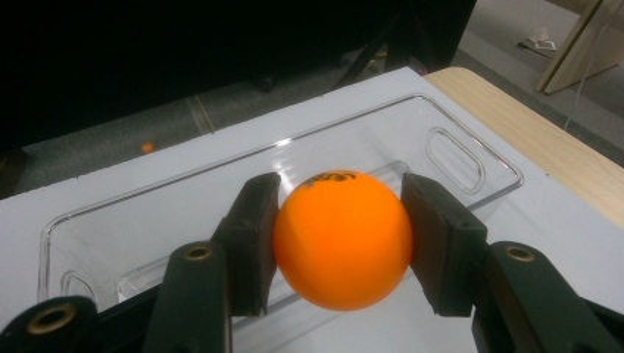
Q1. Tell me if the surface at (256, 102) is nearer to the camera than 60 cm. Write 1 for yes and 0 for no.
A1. 0

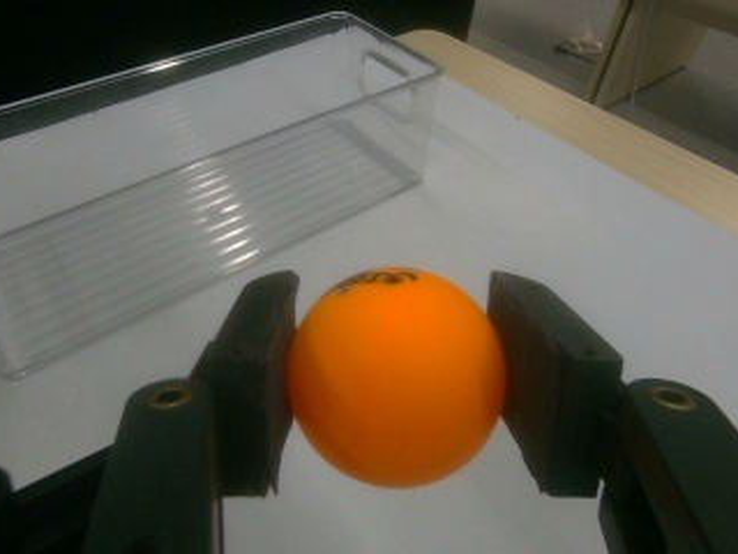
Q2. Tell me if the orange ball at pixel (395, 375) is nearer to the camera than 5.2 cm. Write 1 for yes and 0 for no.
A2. 0

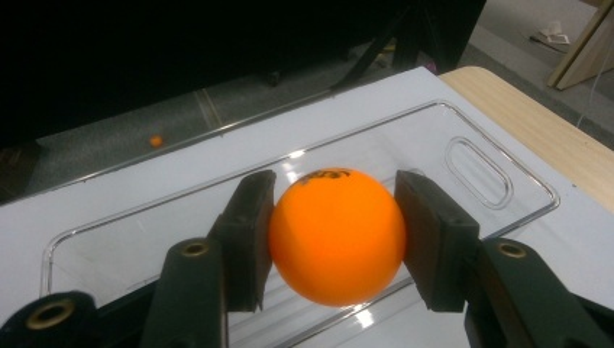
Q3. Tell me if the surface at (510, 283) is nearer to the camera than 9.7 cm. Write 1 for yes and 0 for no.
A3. 1

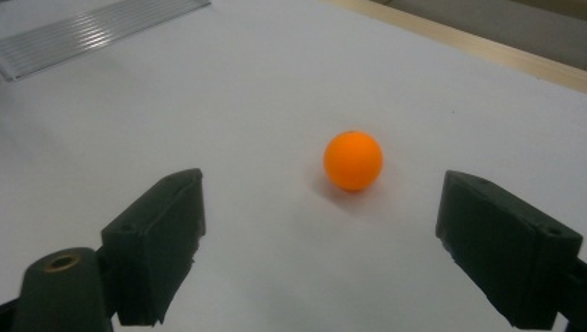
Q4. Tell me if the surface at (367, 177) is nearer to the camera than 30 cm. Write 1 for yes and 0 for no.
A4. 1

